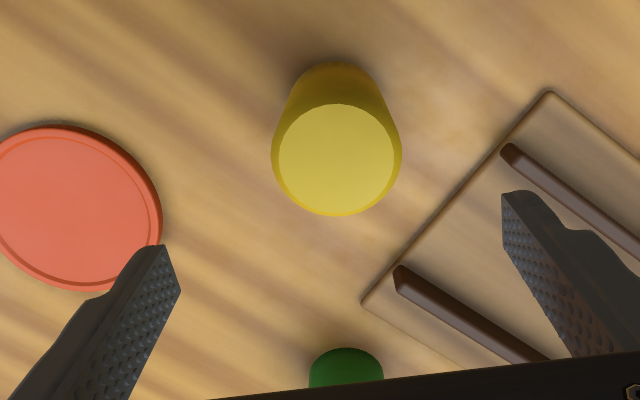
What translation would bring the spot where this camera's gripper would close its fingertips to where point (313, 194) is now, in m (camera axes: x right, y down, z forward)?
(-0.007, -0.017, 0.045)

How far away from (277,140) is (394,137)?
4.8 centimetres

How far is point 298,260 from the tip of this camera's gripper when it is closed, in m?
0.166

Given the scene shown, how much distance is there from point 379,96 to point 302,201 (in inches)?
2.52

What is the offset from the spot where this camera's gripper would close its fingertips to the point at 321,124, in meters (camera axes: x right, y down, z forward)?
(-0.003, -0.045, 0.033)

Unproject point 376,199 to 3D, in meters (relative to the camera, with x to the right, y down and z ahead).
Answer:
(0.024, 0.000, 0.212)

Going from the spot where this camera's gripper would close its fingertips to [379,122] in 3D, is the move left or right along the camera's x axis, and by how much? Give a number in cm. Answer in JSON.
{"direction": "right", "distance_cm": 2.0}

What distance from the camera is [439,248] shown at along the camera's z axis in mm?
312

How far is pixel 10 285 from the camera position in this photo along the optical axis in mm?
341

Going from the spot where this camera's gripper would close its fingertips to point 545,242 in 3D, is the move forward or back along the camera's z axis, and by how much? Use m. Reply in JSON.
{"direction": "back", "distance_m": 0.040}

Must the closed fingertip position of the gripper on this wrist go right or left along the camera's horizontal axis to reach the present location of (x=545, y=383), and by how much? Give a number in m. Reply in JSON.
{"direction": "right", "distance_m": 0.028}

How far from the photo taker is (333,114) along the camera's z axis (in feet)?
0.641

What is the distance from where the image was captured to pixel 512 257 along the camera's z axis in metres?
0.150

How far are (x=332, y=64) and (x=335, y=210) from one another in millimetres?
93

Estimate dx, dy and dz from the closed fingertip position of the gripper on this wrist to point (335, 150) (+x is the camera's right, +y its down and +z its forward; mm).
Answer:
(2, -35, 37)

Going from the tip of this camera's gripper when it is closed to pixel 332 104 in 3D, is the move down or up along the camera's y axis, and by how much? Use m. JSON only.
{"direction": "up", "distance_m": 0.053}

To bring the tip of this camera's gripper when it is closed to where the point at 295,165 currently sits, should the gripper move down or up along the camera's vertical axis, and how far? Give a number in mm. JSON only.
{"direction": "up", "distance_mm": 29}

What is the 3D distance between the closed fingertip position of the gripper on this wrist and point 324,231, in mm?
154

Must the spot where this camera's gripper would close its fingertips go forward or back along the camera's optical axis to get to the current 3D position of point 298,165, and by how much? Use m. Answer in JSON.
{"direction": "forward", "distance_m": 0.040}

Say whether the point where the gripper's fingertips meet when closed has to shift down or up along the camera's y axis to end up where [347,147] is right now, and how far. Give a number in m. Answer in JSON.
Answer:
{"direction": "up", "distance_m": 0.037}
